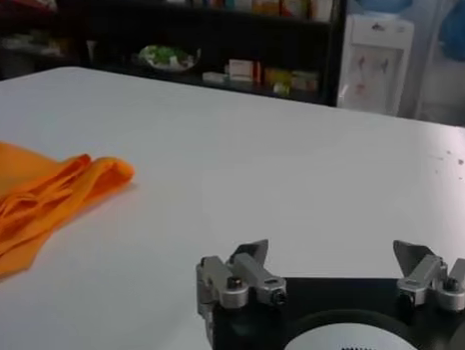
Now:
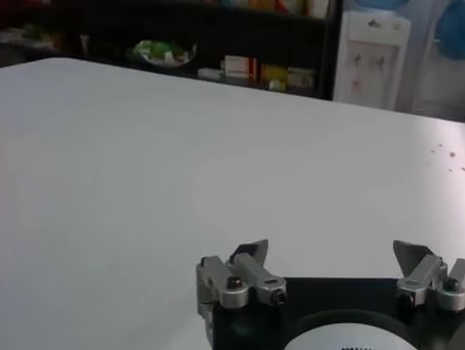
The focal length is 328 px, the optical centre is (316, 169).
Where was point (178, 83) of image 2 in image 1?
[183, 90]
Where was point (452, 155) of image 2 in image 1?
[460, 162]
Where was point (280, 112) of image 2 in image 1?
[285, 119]
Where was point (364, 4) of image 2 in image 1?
[368, 7]
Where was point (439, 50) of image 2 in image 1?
[444, 52]
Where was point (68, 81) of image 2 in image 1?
[75, 89]
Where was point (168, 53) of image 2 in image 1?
[173, 58]
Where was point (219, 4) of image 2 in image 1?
[223, 9]
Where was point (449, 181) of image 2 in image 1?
[456, 189]
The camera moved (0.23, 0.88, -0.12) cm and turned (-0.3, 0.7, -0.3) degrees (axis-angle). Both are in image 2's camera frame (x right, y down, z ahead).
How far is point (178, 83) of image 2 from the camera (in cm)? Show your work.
Match in image 1: (183, 90)
Lens distortion: small
Without the rotation = (183, 90) rotated by (0.3, -0.7, 0.3) degrees = (179, 87)
Disparity in y = 87 - 83 = 4 px, too small to triangulate
Estimated depth ≈ 66.6 cm
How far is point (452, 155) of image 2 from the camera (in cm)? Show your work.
Match in image 1: (460, 162)
Lens distortion: small
Without the rotation = (460, 162) rotated by (0.3, -0.7, 0.3) degrees = (455, 161)
Disparity in y = 161 - 155 = 6 px, too small to triangulate
Estimated depth ≈ 49.5 cm
